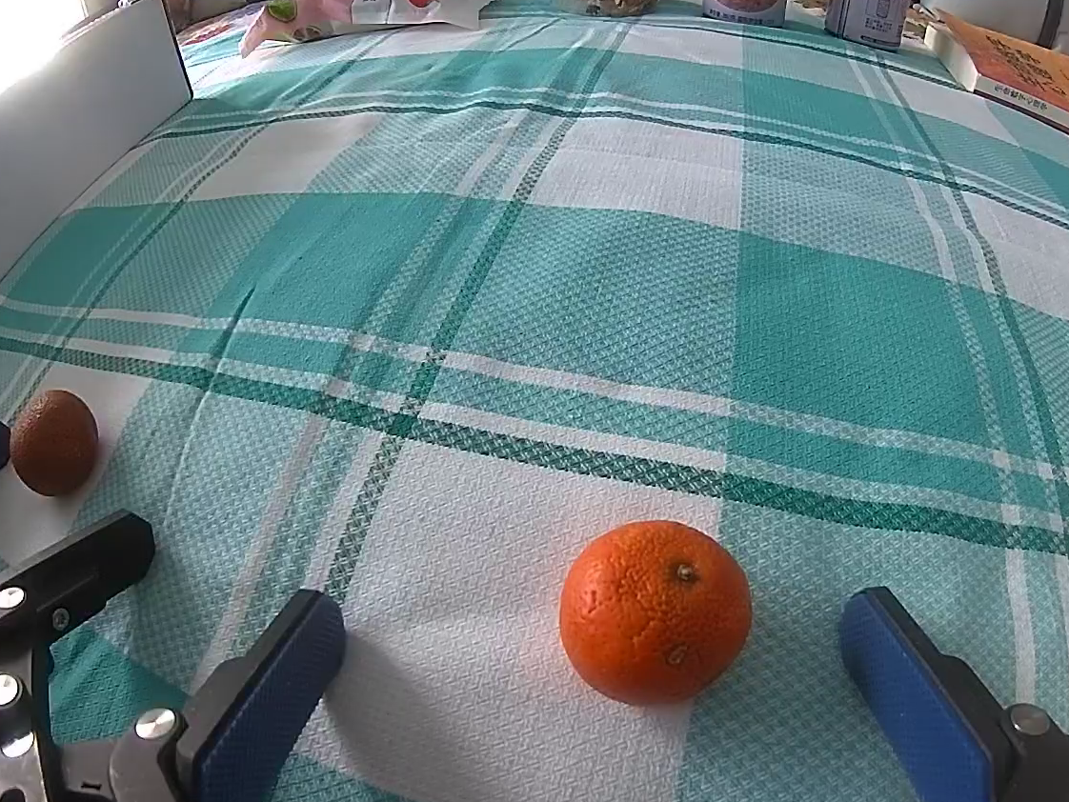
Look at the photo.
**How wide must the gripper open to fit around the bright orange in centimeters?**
3.2

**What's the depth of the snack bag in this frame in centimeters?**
32.9

